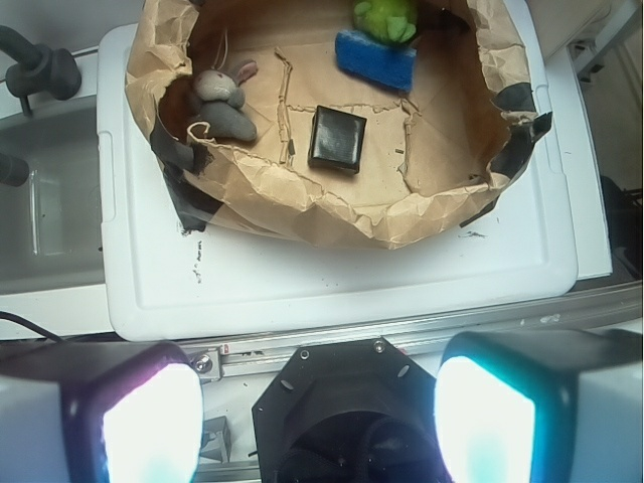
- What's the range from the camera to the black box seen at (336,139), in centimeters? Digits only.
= 27.0
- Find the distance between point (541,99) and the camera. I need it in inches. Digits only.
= 11.2
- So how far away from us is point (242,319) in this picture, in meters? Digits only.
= 0.287
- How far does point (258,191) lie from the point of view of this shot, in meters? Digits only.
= 0.178
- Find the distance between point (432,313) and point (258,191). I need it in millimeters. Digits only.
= 190
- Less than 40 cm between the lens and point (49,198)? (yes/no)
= Yes.
